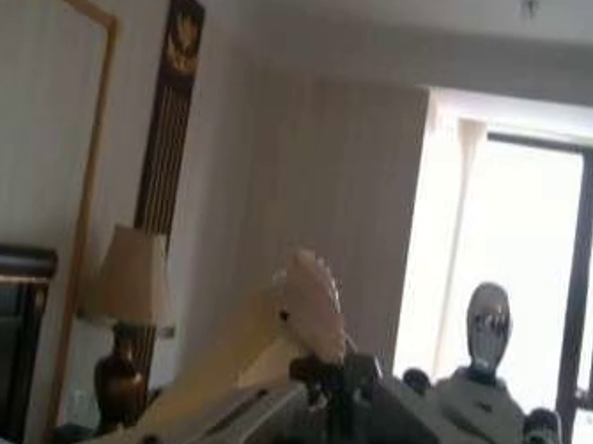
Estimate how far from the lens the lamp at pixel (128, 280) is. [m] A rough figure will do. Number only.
2.5
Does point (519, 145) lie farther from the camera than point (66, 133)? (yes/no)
yes
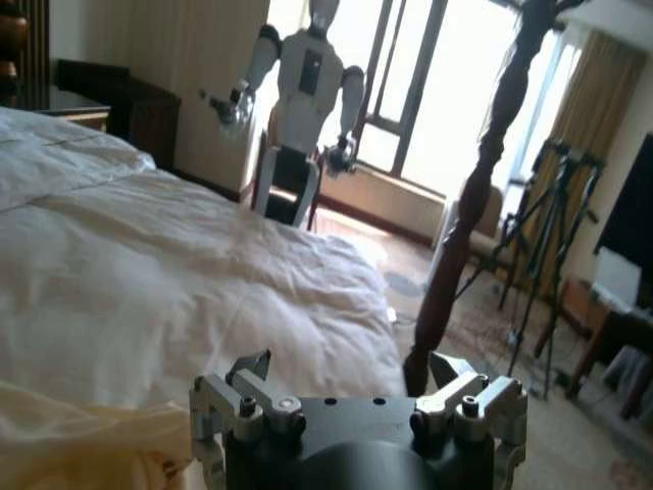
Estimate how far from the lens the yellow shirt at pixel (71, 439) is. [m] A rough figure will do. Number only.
0.4
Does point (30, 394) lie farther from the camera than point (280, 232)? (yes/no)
no
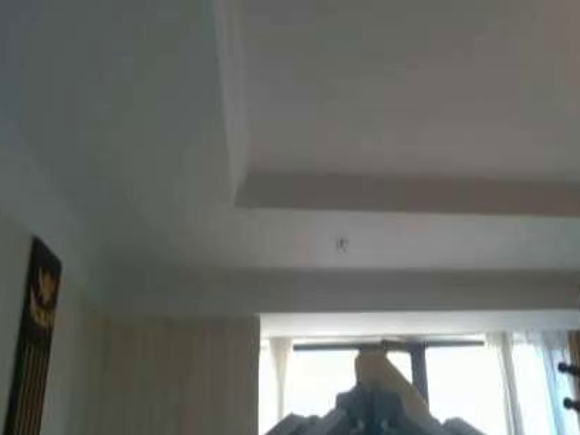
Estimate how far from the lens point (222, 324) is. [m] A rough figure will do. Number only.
3.7
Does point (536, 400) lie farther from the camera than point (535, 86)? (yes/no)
yes
